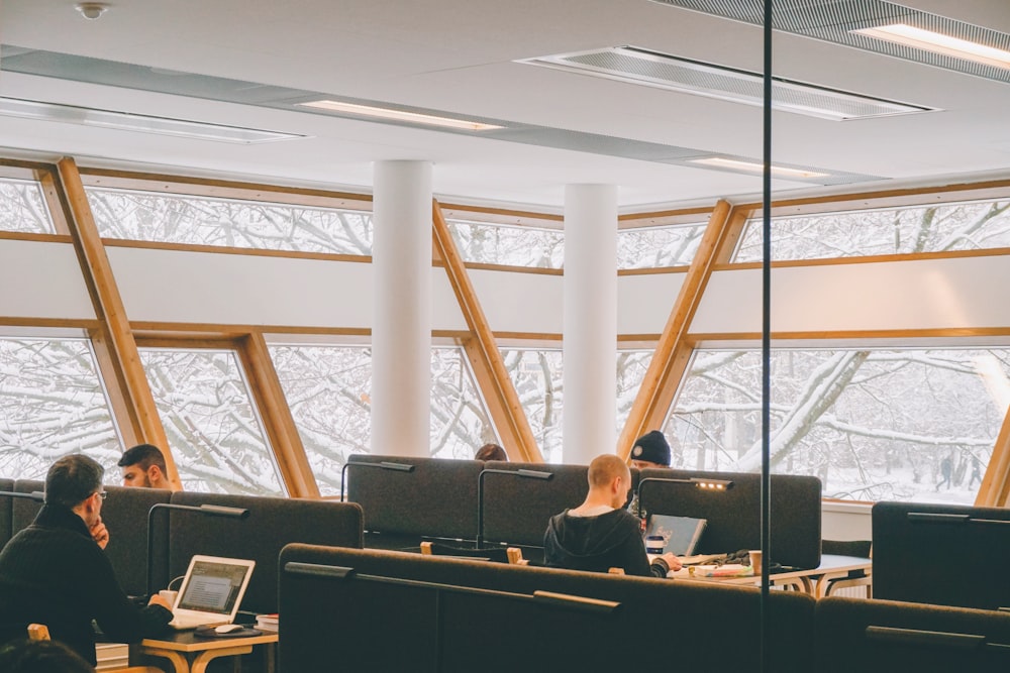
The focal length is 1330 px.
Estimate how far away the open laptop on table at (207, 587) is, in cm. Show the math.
Opposite edges: (170, 624), (254, 561)
Real size ~ 39.1 cm
Size in the image = sqrt((254 - 170)**2 + (624 - 561)**2) = 105 px
Depth = focal length * real size / size in the image = 1330 * 39.1 / 105 = 495.3 cm
